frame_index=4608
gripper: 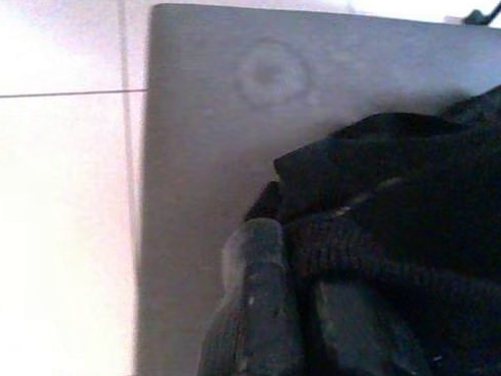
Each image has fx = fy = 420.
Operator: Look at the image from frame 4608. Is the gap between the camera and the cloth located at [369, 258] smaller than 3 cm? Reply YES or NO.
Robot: NO
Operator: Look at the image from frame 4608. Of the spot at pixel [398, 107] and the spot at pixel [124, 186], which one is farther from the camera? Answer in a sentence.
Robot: From the camera's viewpoint, the farther of the spot at pixel [124, 186] and the spot at pixel [398, 107] is the spot at pixel [124, 186].
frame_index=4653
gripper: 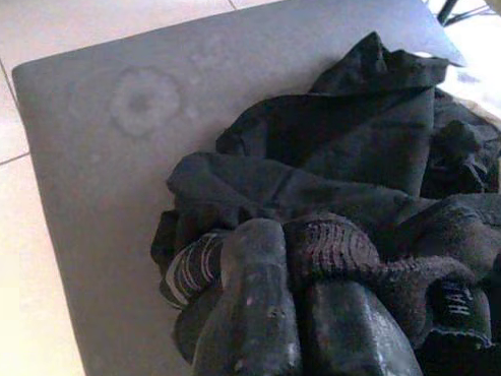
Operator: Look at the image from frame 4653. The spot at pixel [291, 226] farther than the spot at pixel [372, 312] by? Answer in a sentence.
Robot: The depth gap between the spot at pixel [372, 312] and the farther spot at pixel [291, 226] is 2.1 cm.
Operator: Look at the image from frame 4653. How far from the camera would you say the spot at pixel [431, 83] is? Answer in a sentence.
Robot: In camera coordinates, the spot at pixel [431, 83] has a depth of 40.7 cm.
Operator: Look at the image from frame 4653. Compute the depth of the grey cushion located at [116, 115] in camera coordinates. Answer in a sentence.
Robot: The grey cushion located at [116, 115] appears at a camera distance of 46.5 cm.
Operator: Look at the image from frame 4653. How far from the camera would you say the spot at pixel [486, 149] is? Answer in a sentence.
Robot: The spot at pixel [486, 149] has a depth from the camera of 37.5 cm.
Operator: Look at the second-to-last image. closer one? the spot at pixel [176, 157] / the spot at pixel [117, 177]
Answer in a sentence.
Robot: Of the spot at pixel [176, 157] and the spot at pixel [117, 177], the shallower in depth is the spot at pixel [176, 157].
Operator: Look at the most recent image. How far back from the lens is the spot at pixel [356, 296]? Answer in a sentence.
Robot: Seen from the camera, the spot at pixel [356, 296] lies at a depth of 6.5 cm.
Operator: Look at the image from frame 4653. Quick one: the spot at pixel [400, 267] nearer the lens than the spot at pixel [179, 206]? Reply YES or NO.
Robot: YES
